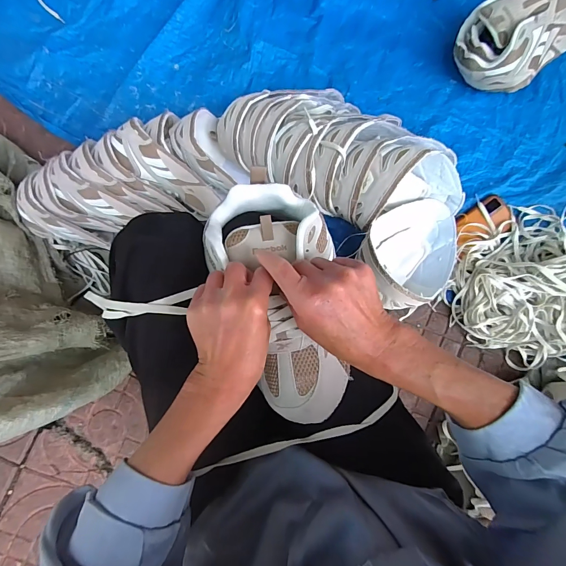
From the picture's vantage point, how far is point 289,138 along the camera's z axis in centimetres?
56.3

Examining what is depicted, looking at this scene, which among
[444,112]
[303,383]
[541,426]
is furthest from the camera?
[444,112]

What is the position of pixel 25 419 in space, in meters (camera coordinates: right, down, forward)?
(-0.384, 0.204, 0.490)

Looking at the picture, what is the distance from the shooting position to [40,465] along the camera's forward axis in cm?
68.7

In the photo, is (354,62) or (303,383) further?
(354,62)

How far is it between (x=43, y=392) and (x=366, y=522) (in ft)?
1.678

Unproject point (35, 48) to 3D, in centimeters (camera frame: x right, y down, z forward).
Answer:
(-54.4, -51.5, 72.9)

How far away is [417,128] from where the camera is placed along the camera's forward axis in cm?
71.1

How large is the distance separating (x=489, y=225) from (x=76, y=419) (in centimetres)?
95.0

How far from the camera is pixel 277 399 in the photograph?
0.333m

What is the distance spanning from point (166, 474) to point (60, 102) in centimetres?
83.7

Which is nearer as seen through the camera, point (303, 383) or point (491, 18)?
point (303, 383)

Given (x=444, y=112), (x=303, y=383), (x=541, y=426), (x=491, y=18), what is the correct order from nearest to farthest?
1. (x=541, y=426)
2. (x=303, y=383)
3. (x=491, y=18)
4. (x=444, y=112)

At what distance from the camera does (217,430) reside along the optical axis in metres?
0.270

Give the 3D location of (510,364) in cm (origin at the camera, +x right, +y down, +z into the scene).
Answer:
(45.4, 16.3, 67.9)

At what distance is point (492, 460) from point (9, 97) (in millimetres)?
1066

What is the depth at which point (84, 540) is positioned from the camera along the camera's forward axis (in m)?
0.231

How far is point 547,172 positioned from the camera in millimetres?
687

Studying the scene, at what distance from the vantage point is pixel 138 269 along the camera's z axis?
31.7 cm

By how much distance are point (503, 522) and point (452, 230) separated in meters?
0.519

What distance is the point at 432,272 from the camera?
25.02 inches

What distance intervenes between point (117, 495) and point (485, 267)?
0.683 metres

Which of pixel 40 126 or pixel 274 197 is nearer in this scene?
pixel 274 197
